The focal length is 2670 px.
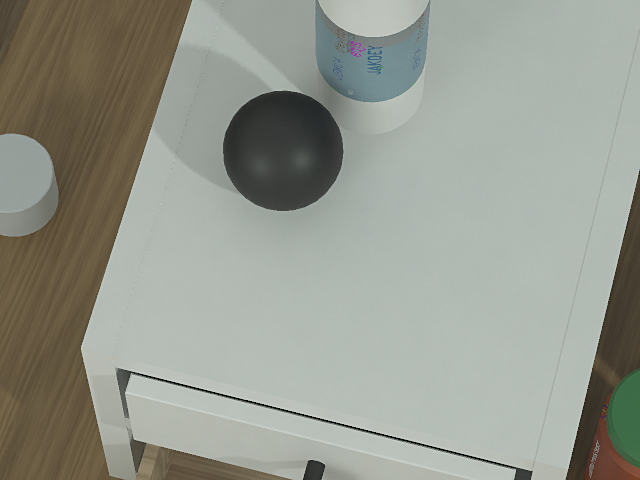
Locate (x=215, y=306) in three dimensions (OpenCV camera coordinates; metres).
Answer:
(-0.056, 0.036, 1.436)

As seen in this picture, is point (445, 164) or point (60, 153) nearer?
point (445, 164)

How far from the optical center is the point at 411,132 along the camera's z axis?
1.477 metres

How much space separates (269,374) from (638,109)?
0.257 meters

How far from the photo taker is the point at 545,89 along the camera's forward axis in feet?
4.881

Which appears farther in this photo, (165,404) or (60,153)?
(60,153)

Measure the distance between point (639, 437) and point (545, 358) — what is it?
10.4 centimetres

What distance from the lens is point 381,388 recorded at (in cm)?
141.7

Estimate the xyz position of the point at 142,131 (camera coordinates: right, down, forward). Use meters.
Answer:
(-0.114, -0.070, 1.715)

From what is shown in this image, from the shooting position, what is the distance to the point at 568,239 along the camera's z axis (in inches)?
57.15

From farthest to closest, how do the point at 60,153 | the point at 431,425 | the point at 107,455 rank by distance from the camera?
1. the point at 60,153
2. the point at 107,455
3. the point at 431,425

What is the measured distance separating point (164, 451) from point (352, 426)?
0.166 meters

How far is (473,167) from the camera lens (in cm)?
146.9

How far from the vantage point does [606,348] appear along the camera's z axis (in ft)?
5.433

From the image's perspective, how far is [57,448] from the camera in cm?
163.0

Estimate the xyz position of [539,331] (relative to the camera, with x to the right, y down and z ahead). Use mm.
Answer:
(118, 49, 1430)

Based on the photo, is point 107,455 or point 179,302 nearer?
point 179,302

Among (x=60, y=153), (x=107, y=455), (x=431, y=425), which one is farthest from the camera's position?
(x=60, y=153)

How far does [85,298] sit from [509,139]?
330 millimetres

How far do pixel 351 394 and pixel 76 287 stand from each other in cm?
31.1

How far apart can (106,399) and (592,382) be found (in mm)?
326

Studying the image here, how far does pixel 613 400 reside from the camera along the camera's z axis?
1505mm

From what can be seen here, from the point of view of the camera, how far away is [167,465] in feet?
5.228
